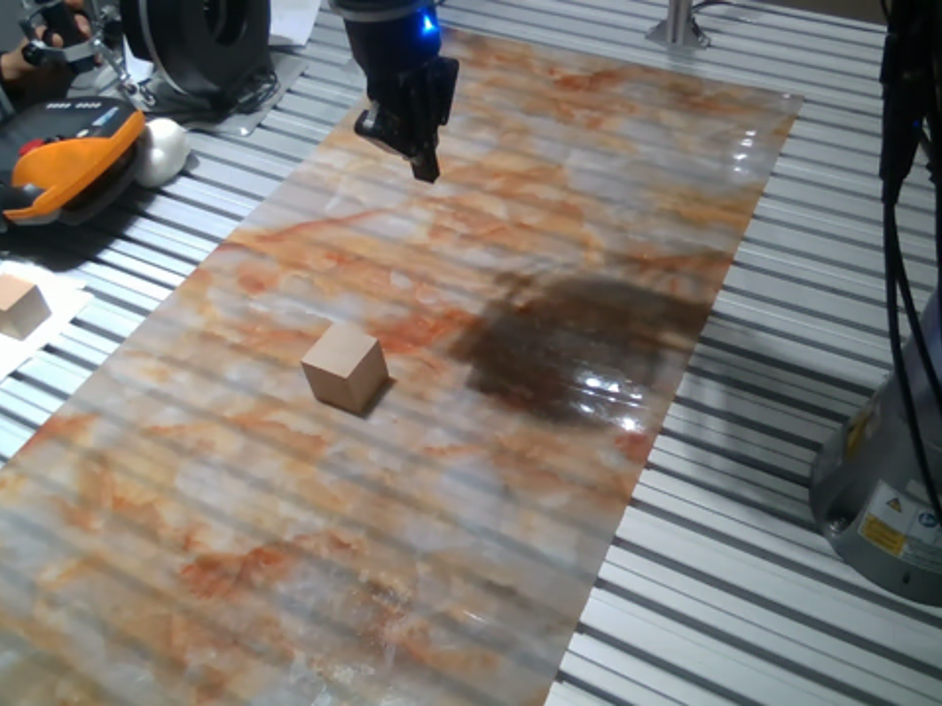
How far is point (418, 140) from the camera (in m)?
0.795
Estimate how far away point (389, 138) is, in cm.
75.8
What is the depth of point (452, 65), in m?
0.804
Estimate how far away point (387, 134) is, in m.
0.753
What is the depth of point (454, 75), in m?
0.810
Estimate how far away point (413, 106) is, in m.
0.765
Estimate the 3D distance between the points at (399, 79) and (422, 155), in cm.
8.4
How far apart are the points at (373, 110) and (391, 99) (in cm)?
1.8
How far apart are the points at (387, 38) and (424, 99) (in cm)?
8.7
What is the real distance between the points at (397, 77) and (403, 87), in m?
0.012
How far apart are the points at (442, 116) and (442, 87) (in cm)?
2.6
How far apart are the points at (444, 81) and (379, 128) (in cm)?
10.0
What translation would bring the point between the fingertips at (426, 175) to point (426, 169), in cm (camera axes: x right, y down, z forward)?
0.2, -0.2, -2.0
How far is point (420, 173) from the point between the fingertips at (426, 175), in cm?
2.2
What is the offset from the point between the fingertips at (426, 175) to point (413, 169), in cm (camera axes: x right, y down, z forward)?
-1.0, -0.1, -2.1
